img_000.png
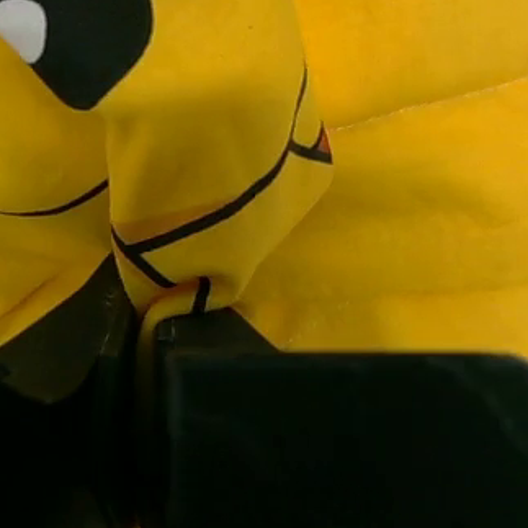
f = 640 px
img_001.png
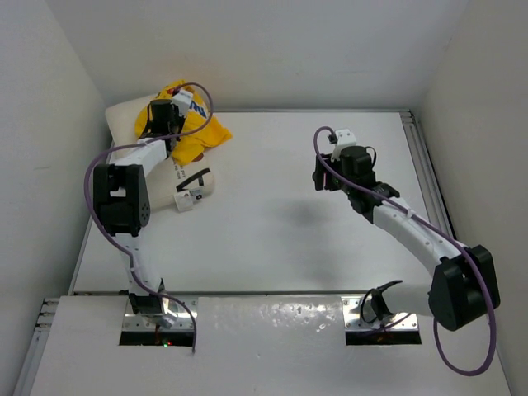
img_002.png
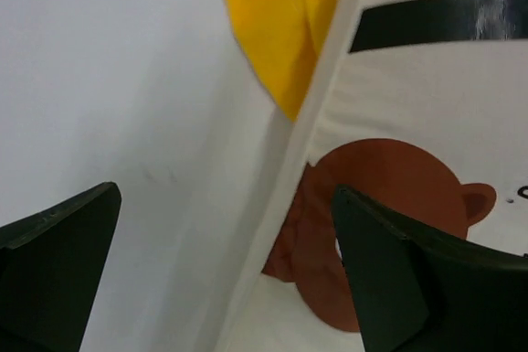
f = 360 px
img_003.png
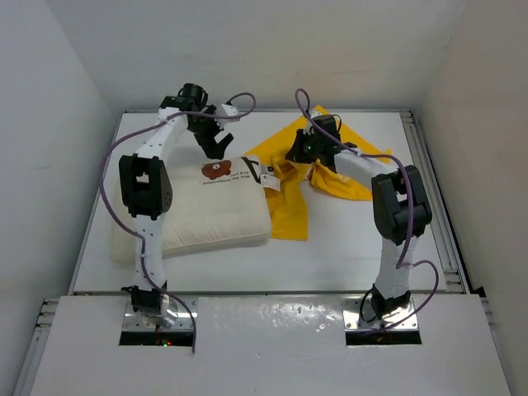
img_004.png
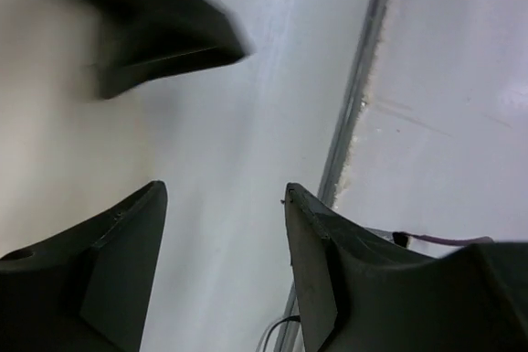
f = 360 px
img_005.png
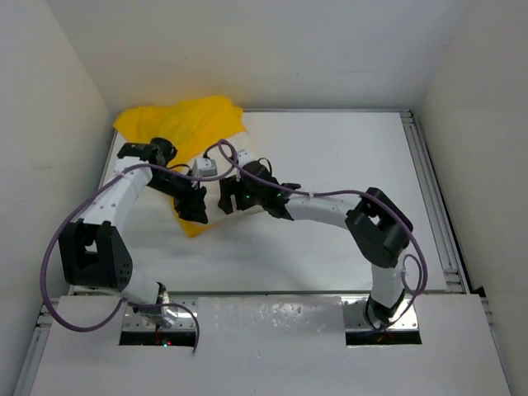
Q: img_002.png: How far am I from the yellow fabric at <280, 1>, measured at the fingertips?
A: 12.4 centimeters
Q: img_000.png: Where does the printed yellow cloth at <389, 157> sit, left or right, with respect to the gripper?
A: right
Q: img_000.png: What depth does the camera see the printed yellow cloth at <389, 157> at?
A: 12.4 centimeters
